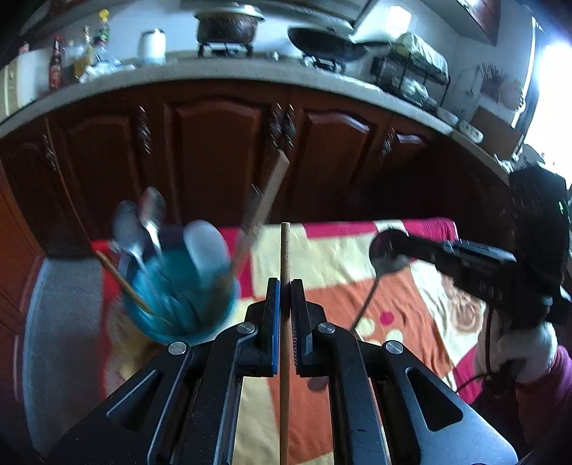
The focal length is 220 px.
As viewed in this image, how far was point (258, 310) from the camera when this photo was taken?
9.5 cm

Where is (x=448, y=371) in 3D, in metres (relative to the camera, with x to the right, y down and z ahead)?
(0.309, 0.257, 0.261)

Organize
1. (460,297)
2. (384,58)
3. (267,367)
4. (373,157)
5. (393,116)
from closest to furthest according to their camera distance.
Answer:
(267,367) → (460,297) → (393,116) → (373,157) → (384,58)

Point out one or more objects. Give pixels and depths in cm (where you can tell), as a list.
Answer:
- metal spoon (382, 258): 17.5 cm
- cup (178, 304): 22.0 cm
- wooden chopstick (285, 246)
- counter (250, 73): 45.4 cm

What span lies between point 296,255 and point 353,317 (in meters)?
0.141

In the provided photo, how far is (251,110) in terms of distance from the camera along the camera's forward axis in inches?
21.81

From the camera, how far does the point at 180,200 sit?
2.334 feet

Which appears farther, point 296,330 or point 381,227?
point 381,227

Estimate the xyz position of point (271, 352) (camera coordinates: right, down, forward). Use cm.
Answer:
(-0.4, 4.3, 7.2)

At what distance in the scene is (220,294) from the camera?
8.24 inches

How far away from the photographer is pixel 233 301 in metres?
0.200

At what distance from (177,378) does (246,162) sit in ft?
2.273

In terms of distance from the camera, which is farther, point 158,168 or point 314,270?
point 158,168

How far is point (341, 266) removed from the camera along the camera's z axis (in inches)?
15.04

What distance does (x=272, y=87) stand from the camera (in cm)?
51.2

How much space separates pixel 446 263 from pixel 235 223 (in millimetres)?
802

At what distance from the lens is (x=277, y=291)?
104 millimetres

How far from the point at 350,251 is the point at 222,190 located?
51.3 cm
